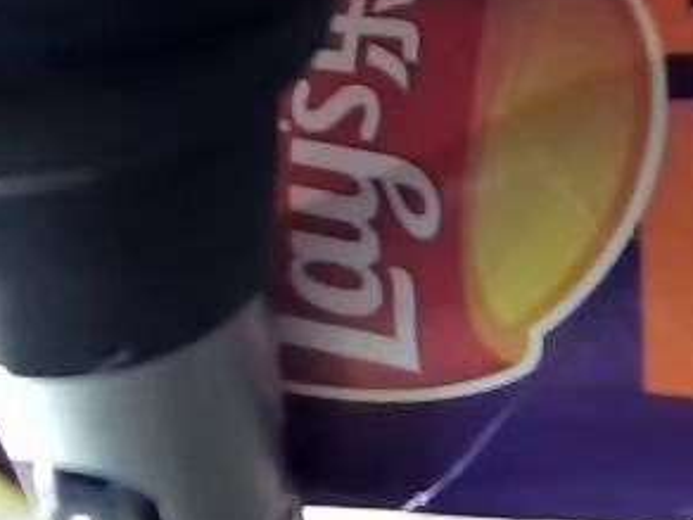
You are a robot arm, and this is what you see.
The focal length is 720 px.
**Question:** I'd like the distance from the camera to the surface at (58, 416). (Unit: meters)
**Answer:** Depth: 0.067m.

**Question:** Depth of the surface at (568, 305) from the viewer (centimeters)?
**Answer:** Looks like 7.9cm.

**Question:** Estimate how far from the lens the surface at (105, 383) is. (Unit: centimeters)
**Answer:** It's roughly 6.4cm from the lens.

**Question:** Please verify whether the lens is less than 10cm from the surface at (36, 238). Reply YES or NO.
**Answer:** YES

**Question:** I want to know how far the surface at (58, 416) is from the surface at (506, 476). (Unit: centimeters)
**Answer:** Straight line: 5.0cm.

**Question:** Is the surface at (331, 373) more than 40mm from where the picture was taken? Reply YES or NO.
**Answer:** YES

